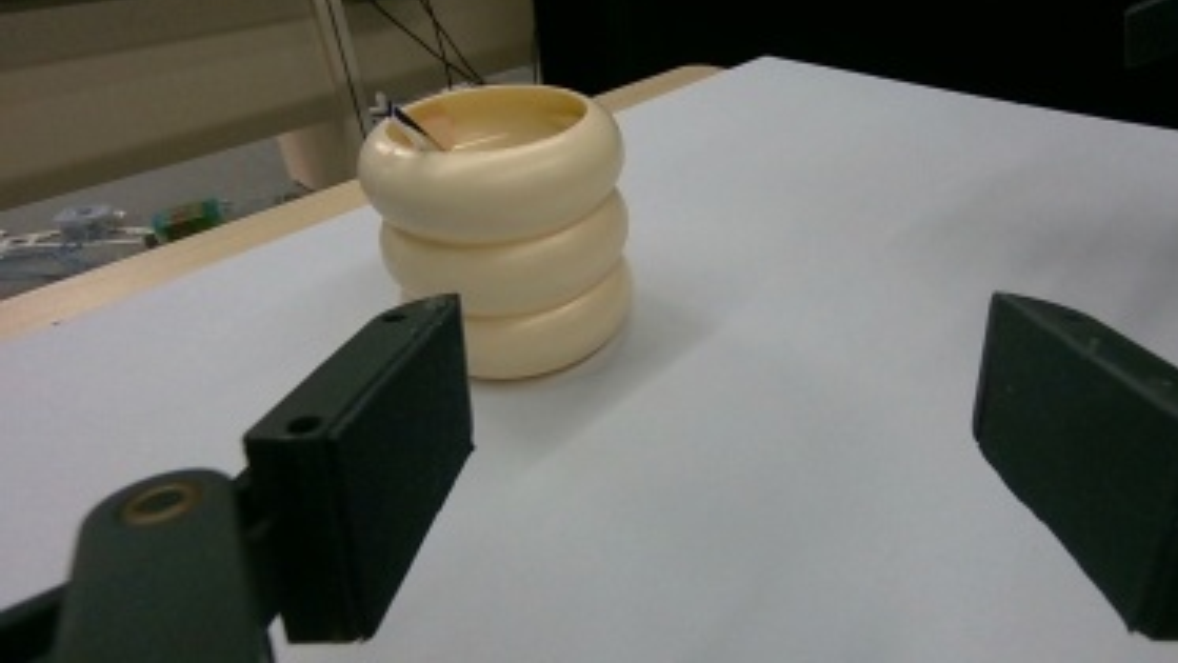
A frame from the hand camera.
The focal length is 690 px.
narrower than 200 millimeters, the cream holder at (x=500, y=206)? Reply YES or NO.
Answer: YES
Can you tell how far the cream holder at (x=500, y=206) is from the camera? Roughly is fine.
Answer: 0.24 meters
